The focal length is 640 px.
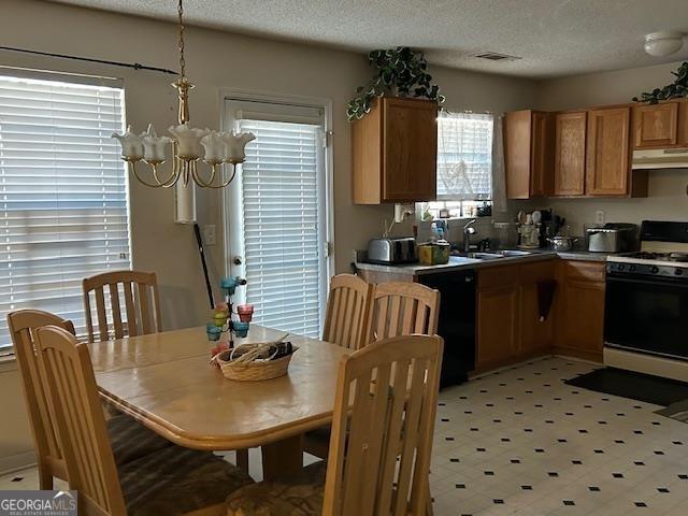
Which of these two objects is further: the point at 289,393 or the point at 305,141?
the point at 305,141

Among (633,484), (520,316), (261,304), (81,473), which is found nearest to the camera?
(81,473)

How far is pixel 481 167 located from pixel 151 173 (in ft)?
10.1

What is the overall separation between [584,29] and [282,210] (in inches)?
90.5

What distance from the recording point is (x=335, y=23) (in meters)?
3.86

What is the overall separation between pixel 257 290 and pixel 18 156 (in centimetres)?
166

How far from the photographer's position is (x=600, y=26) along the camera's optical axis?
4.05 metres

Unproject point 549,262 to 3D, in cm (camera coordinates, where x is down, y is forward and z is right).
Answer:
(4, 541, 173)

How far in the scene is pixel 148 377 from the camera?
7.95 ft

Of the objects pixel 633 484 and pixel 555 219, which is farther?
pixel 555 219

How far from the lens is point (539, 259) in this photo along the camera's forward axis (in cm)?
529

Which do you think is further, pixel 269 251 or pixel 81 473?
pixel 269 251

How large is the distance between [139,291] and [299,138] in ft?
5.52

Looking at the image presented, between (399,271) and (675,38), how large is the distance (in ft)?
7.85

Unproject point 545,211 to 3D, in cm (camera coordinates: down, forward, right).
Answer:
(-44, 609, 191)

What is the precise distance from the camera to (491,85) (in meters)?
5.77

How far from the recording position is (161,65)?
150 inches

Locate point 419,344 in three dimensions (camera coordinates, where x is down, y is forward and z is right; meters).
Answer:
(0.25, 1.82, 0.22)

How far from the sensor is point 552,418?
4078mm

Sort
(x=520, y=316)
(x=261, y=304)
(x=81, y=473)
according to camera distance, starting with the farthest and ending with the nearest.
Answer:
(x=520, y=316)
(x=261, y=304)
(x=81, y=473)

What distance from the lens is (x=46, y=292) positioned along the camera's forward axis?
11.3 ft

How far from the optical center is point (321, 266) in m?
4.68

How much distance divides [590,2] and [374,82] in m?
1.62
